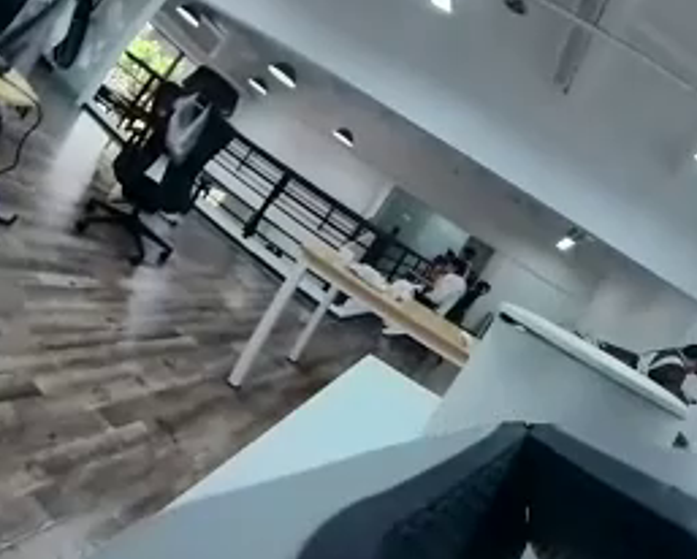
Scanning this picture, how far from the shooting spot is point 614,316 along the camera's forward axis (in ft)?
14.702

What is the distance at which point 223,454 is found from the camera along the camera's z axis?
1463 millimetres

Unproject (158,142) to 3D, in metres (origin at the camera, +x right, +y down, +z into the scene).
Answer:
(-1.076, -0.708, 2.276)

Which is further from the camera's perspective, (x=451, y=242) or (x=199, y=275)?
(x=451, y=242)

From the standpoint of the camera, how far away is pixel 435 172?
5255 millimetres

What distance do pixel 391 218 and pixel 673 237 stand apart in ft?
12.048

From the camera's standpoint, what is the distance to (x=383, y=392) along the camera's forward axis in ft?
2.233

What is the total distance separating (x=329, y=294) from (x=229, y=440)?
111.7cm

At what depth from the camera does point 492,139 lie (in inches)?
147.51

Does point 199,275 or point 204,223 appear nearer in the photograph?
point 199,275

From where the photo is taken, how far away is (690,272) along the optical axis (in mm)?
3078

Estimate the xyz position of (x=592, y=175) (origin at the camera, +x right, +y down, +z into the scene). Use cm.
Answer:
(235.2, -103.3, 343.3)

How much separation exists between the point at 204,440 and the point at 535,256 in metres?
4.642

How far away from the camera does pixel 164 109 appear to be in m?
2.214

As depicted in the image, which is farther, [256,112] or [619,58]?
[256,112]

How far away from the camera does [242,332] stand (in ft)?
8.384

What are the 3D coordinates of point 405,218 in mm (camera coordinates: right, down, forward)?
(760, -844, 5676)

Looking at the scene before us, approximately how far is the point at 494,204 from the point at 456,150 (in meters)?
1.506

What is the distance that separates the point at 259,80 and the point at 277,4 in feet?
4.957

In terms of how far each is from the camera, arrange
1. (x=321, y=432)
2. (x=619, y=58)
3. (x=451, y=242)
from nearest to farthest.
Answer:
1. (x=321, y=432)
2. (x=619, y=58)
3. (x=451, y=242)

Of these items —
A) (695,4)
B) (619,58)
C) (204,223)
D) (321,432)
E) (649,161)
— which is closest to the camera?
(321,432)

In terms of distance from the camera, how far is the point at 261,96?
587.7 centimetres

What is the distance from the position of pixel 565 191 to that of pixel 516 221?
60.35 inches
